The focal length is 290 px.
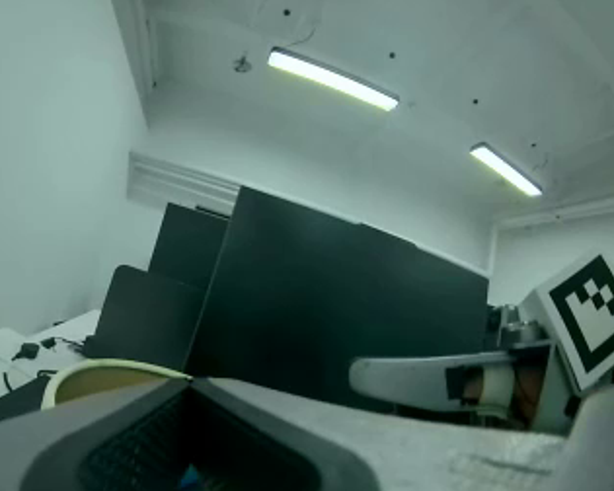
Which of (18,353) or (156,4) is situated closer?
(18,353)

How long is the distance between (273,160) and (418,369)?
131.78 inches

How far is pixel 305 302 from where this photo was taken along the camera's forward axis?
451 mm

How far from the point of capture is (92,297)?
240.3 cm

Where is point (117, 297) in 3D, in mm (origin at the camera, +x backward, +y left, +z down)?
(-456, 335, 102)

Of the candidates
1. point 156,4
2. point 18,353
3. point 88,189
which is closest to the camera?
point 18,353

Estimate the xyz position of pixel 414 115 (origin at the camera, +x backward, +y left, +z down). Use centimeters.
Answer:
(-328.4, -125.1, -138.2)

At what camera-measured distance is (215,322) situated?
393 millimetres

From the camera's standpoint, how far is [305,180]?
3.430m

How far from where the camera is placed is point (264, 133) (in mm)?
3357

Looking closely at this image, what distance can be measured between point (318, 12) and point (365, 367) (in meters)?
2.972

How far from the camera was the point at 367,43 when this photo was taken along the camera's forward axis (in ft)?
8.398

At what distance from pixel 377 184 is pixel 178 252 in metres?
3.403

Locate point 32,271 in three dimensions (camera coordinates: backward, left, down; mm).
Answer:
(-1202, 1559, 184)

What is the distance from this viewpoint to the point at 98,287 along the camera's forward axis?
97.18 inches

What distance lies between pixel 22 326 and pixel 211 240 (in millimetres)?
1599

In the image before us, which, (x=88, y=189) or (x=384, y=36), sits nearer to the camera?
(x=88, y=189)

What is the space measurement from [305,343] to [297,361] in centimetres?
2.8

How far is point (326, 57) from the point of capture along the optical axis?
8.979ft

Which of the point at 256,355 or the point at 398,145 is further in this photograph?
the point at 398,145

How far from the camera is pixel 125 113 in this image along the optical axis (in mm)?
2081

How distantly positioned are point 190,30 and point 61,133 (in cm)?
204.6

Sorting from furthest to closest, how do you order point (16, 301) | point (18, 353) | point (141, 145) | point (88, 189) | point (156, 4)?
point (141, 145) > point (156, 4) > point (88, 189) > point (16, 301) > point (18, 353)
